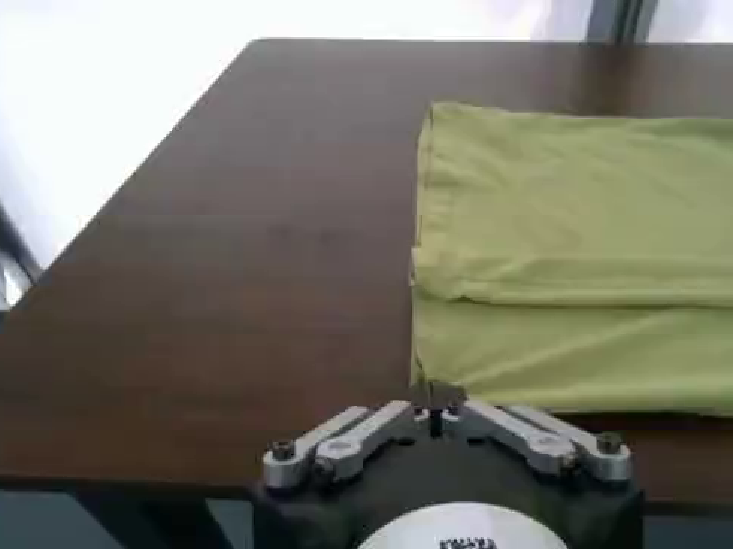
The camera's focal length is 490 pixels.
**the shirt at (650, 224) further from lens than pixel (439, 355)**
Yes.

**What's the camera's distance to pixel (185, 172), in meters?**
0.419m.

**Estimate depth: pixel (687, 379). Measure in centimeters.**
22.2cm.

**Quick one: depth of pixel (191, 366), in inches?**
10.5in.

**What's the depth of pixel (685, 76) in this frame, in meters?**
0.483m.

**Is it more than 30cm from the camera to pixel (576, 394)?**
No.

